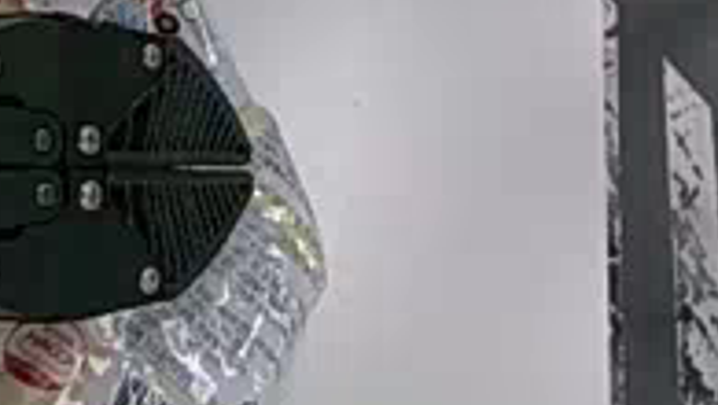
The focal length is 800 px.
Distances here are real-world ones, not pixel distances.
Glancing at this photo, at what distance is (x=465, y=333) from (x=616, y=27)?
2.238 m

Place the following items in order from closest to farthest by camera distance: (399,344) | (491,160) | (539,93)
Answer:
(399,344), (491,160), (539,93)

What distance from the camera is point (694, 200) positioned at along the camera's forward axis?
250.5 cm

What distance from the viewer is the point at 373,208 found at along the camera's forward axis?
31.8 centimetres

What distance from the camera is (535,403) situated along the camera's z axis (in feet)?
1.195

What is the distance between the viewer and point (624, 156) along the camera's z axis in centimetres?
220.6

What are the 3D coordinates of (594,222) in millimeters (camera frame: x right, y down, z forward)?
(133, 12, 439)

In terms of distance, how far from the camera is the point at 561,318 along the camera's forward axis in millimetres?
395

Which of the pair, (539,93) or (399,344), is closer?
(399,344)

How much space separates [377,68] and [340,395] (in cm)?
13.5

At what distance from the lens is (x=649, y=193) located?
227.7 centimetres

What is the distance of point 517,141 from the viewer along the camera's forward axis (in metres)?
0.402

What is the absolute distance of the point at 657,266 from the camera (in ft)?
7.196

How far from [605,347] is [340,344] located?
7.44 inches

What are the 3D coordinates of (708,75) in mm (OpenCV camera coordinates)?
(1347, -489, 2894)

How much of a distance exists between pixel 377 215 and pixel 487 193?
0.078 meters

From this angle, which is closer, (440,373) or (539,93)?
(440,373)

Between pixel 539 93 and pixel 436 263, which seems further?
pixel 539 93

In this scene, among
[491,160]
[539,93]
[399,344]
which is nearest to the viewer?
[399,344]

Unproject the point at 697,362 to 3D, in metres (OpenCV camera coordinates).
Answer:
(1.002, 0.479, 2.260)

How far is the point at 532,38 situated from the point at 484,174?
0.107 metres

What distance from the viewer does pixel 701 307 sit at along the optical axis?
7.747ft

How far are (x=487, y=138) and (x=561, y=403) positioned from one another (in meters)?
0.133
